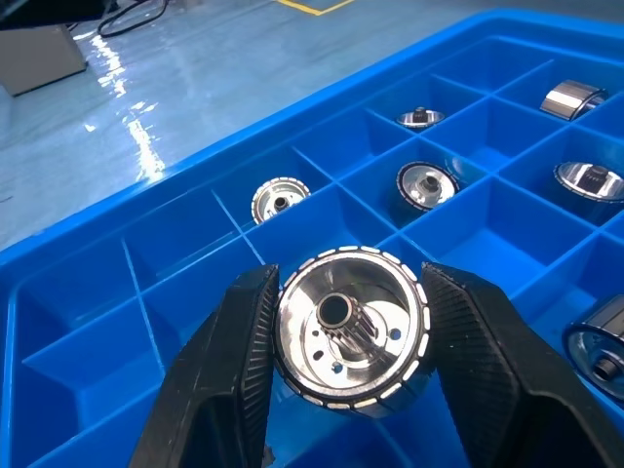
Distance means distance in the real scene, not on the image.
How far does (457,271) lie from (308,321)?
0.04m

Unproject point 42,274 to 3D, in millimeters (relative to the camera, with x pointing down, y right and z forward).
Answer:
(20, -129, 188)

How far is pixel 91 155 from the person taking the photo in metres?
0.39

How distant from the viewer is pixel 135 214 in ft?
0.65

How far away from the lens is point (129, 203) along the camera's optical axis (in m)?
0.20

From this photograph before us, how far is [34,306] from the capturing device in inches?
7.36

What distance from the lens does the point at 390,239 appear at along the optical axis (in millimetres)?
167

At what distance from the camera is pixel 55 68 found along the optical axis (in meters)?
0.56

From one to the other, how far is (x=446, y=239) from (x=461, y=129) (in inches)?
3.12

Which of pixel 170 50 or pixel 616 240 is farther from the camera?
pixel 170 50

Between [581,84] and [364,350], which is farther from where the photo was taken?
[581,84]

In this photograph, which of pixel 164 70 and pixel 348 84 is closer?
pixel 348 84

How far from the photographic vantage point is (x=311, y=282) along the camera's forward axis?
0.10 metres

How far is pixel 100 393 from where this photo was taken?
0.586ft

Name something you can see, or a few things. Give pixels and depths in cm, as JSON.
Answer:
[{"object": "metal rollers", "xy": [350, 333], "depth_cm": 8.6}]

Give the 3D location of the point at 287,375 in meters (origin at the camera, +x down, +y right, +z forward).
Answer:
(0.032, -0.004, 0.086)

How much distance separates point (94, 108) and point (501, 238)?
1.616 ft

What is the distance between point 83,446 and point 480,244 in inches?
7.50
